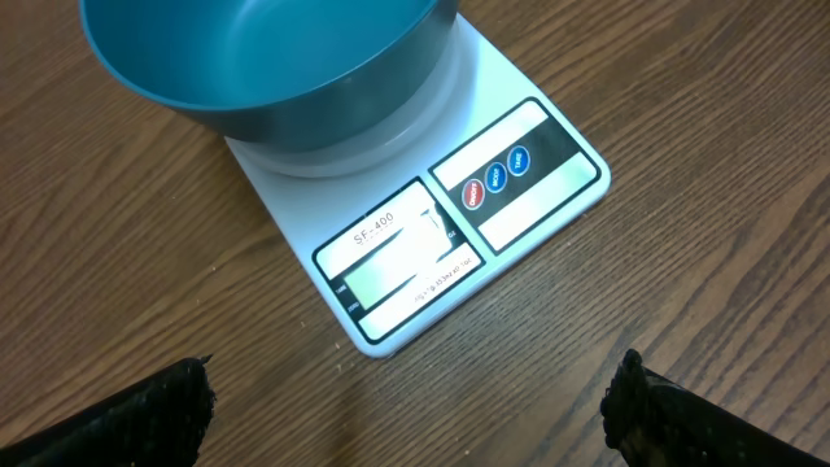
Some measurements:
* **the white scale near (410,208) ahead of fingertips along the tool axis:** 12.4 centimetres
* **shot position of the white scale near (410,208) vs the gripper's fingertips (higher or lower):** higher
